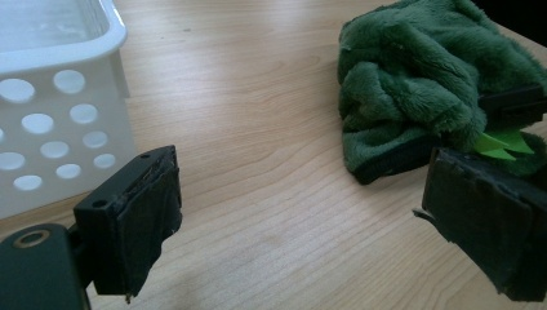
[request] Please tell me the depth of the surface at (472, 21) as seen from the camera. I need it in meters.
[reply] 0.192
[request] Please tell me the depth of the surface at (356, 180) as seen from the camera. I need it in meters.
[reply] 0.182
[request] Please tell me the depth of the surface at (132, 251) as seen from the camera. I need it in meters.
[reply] 0.065
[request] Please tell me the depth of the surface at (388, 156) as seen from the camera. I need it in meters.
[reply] 0.170
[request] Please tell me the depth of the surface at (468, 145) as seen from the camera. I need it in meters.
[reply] 0.175
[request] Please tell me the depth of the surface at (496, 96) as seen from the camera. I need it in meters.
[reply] 0.169
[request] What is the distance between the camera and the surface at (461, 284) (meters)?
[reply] 0.146
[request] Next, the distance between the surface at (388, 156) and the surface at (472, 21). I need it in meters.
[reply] 0.118
